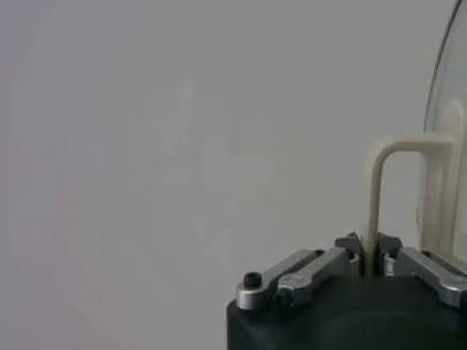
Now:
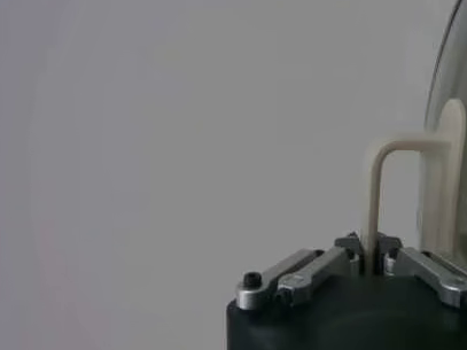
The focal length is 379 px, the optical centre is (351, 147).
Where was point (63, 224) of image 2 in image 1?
[112, 174]
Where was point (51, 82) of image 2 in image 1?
[119, 32]
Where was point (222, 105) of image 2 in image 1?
[281, 75]
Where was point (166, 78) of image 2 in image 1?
[231, 42]
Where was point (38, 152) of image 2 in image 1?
[98, 100]
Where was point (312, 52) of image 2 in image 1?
[379, 33]
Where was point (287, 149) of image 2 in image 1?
[340, 129]
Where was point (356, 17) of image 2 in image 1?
[427, 3]
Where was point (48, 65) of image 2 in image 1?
[119, 16]
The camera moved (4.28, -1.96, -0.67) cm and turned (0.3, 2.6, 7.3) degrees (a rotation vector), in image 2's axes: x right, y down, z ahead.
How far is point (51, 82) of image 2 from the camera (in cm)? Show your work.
Match in image 1: (119, 32)
Lens distortion: too large to triangulate
Depth by eye ≈ 43.8 cm
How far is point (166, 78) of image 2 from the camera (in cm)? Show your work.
Match in image 1: (231, 42)
Lens distortion: small
Without the rotation = (231, 42) rotated by (-0.3, -2.6, -7.3) degrees = (199, 60)
Shift in x = 199 − 166 = 33 px
Pixels from centre = 199 − 351 = -152 px
Depth = (focal length × move right − pixels from centre × move ahead) / shift = (379 × 4.28 − (-152) × (-0.67)) / 33 = (1622.12 − 101.84) / 33 = 1520.28 / 33 = 46.1 cm
